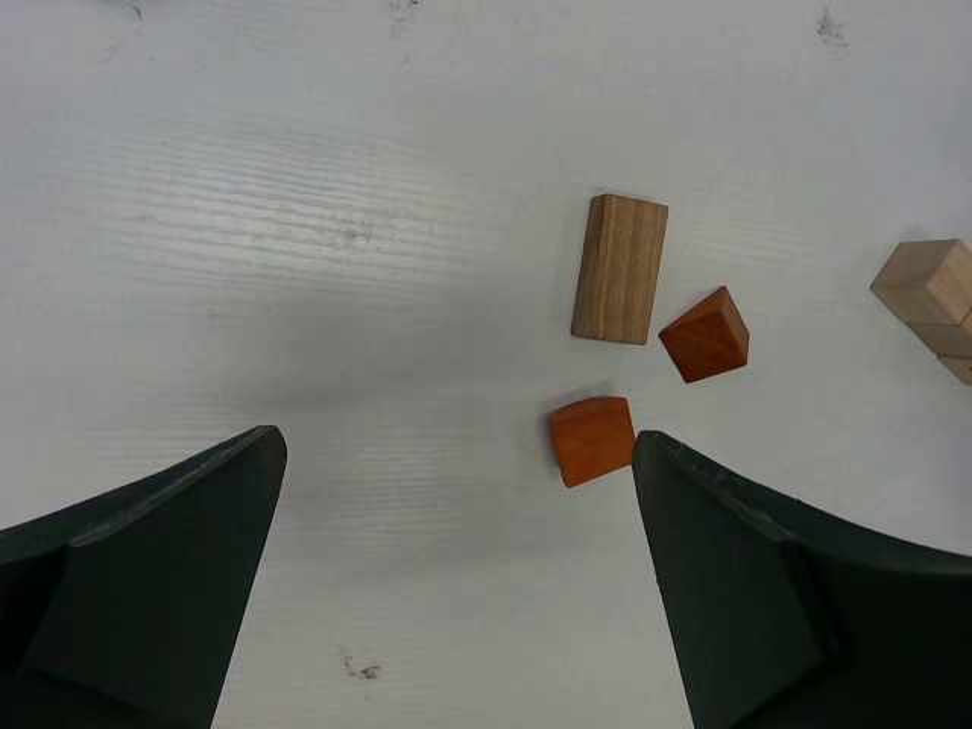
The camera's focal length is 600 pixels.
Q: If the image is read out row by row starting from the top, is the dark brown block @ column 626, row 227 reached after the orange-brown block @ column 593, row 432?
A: no
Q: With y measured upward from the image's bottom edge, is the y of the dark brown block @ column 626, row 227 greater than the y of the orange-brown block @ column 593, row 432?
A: yes
